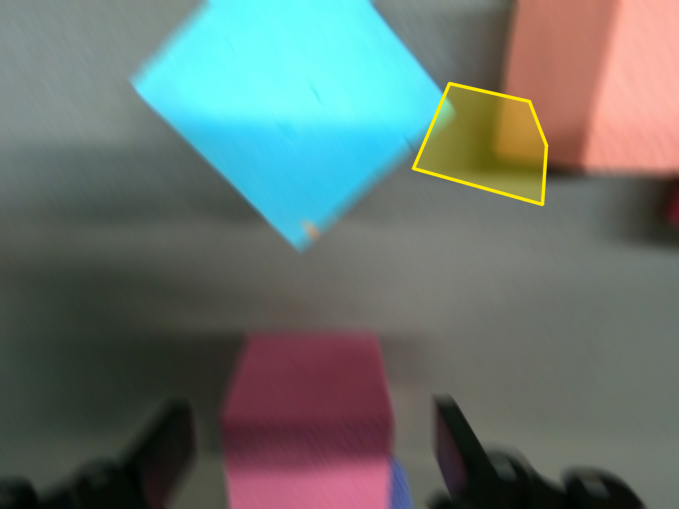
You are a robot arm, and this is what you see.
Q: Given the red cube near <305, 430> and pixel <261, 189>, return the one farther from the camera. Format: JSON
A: {"result": "red cube near <305, 430>"}
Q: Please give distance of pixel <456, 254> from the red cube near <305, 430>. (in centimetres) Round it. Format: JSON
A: {"result_cm": 10}
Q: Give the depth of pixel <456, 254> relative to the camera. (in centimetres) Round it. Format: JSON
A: {"result_cm": 18}
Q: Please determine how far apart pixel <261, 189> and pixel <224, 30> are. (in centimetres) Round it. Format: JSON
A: {"result_cm": 4}
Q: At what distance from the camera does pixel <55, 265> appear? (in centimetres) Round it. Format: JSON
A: {"result_cm": 18}
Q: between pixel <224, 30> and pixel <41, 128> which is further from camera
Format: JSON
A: {"result": "pixel <41, 128>"}
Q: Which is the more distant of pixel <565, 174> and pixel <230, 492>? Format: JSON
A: {"result": "pixel <565, 174>"}
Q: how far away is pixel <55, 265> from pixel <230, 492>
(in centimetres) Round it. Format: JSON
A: {"result_cm": 12}
